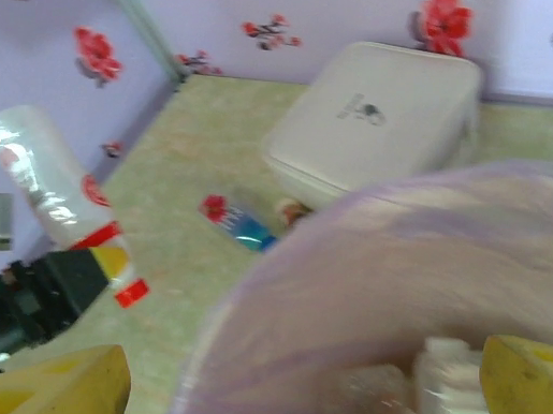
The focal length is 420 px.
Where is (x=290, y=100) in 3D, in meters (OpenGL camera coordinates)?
(0.026, 0.195, -0.761)

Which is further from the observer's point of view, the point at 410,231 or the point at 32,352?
the point at 32,352

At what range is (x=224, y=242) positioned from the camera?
2.077ft

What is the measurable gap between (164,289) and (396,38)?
0.510 meters

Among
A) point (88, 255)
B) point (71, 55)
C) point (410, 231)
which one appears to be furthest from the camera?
point (71, 55)

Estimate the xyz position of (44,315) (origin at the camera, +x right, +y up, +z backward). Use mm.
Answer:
(-175, -82, -324)

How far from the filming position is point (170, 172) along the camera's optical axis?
0.769 metres

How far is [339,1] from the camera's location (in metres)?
0.608

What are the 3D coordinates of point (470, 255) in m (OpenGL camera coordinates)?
(0.125, -0.031, -0.263)

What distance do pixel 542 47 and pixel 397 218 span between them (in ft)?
1.462

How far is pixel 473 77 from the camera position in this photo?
51.3cm

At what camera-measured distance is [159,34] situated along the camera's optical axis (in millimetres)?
890

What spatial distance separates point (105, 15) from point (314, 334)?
0.791 m

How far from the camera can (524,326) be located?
30.9 cm

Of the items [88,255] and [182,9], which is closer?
[88,255]

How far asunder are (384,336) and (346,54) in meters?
0.446

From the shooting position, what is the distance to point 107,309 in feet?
2.117

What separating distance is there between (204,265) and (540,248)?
0.475m

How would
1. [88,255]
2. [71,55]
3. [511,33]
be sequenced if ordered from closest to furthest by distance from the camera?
1. [88,255]
2. [511,33]
3. [71,55]

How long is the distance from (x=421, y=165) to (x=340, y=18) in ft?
0.975

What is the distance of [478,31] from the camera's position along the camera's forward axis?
540 mm

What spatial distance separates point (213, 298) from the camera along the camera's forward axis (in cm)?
58.7

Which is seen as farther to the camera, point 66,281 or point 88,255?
point 88,255
